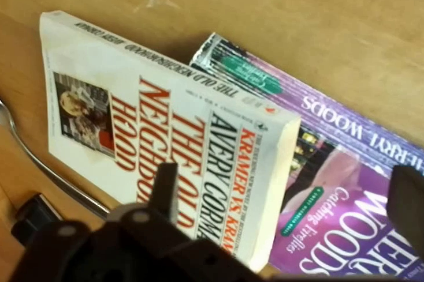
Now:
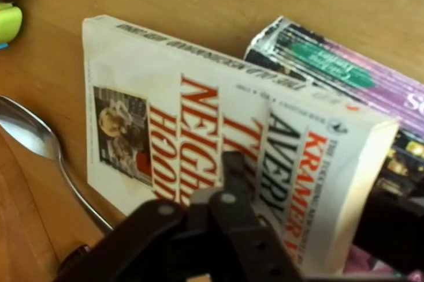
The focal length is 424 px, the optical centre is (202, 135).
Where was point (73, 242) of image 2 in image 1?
[28, 191]
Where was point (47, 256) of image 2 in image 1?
[2, 202]
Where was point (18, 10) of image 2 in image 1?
out of view
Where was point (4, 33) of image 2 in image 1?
out of view
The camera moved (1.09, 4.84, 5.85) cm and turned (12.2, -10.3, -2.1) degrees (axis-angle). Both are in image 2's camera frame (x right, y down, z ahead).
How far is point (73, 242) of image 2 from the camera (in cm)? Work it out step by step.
In image 1: (28, 191)
Lens distortion: small
Without the rotation = (28, 191) rotated by (-12.2, 10.3, 2.1) degrees = (102, 276)
Parallax in y = 276 − 242 = 34 px
Pixels from centre = 276 − 135 = 141 px
Depth = (focal length × move down − pixels from centre × move ahead) ÷ parallax = (424 × 4.84 − 141 × 5.85) ÷ 34 = (2052.16 − 824.85) ÷ 34 = 1227.31 ÷ 34 = 36.1 cm
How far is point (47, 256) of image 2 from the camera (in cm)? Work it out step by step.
In image 1: (2, 202)
Lens distortion: small
Without the rotation = (2, 202) rotated by (-12.2, 10.3, 2.1) degrees = (77, 285)
Parallax in x = 77 − 47 = 30 px
Pixels from centre = 77 − 202 = -125 px
Depth = (focal length × move right − pixels from centre × move ahead) ÷ parallax = (424 × 1.09 − (-125) × 5.85) ÷ 30 = (462.16 − (-731.25)) ÷ 30 = 1193.41 ÷ 30 = 39.8 cm
